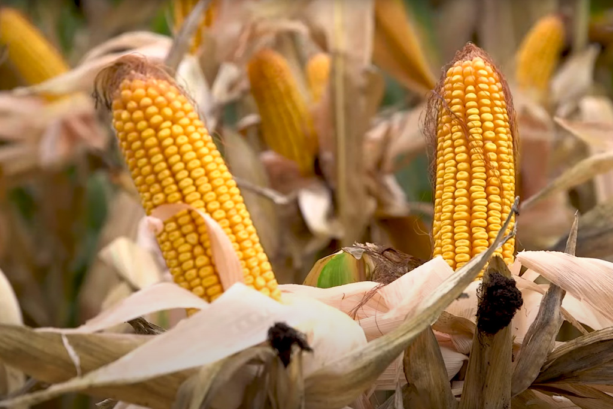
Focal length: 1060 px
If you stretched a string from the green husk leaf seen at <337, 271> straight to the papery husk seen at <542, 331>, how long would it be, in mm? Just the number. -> 144
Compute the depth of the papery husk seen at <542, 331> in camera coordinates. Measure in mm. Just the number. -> 653
